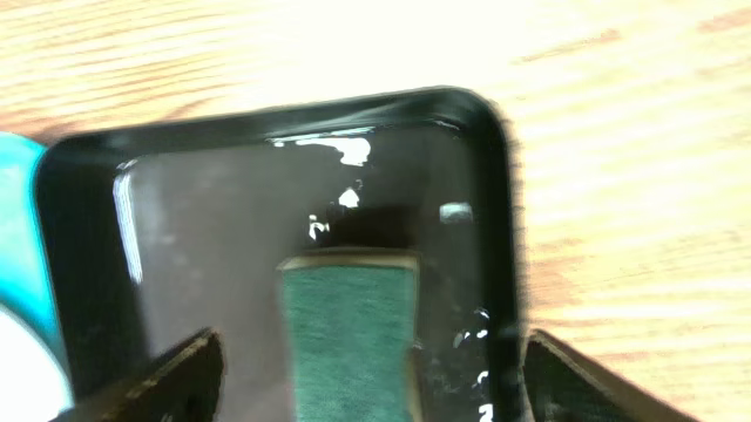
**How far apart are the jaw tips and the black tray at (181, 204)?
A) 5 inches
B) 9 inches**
A)

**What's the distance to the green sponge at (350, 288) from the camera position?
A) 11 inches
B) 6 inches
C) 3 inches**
B)

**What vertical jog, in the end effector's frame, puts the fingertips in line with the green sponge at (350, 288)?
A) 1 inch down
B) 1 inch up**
A)

